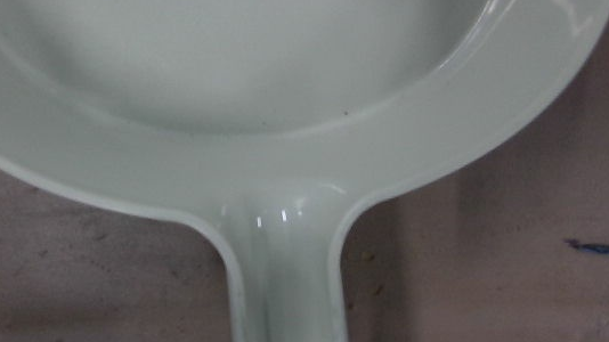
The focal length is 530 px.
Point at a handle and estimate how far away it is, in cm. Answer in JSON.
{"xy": [283, 258], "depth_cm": 13.7}
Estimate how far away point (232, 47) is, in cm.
19.2
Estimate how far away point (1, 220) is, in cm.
19.9
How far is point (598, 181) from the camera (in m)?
0.211
